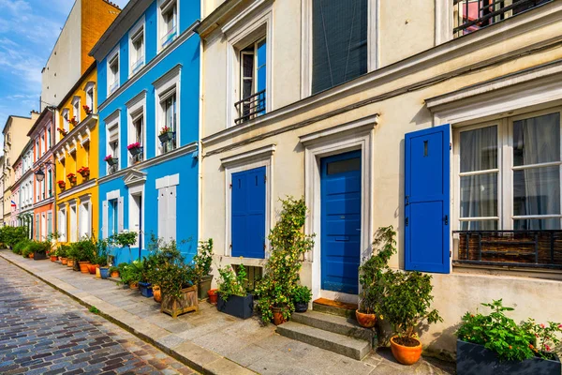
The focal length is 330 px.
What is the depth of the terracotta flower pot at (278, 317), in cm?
548.0
